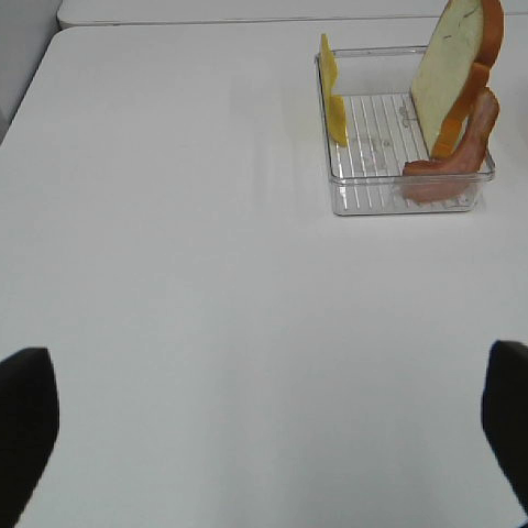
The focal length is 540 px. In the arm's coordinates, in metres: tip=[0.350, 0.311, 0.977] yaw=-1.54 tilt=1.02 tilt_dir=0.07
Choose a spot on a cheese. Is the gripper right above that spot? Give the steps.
Cheese: pixel (332, 105)
Spot straight below the gripper: below the picture
Error right in the picture ≈ 0.052 m
Error up in the picture ≈ 0.360 m
Picture right, in the arm's axes = (cos(yaw), sin(yaw)) = (cos(-1.54), sin(-1.54)) = (0.031, -1.000)
Picture up, in the arm's axes = (-sin(yaw), cos(yaw)) = (1.000, 0.031)
Move = error right · picture right + error up · picture up = 0.052 · (0.031, -1.000) + 0.360 · (1.000, 0.031) = (0.362, -0.041) m
Target = tip + move = (0.350, 0.311) + (0.362, -0.041) = (0.712, 0.270) m
Length of the move = √(0.362² + (-0.041)²) = 0.364 m
Lined up (within 0.02 m)? 0.364 ≥ 0.02, so no
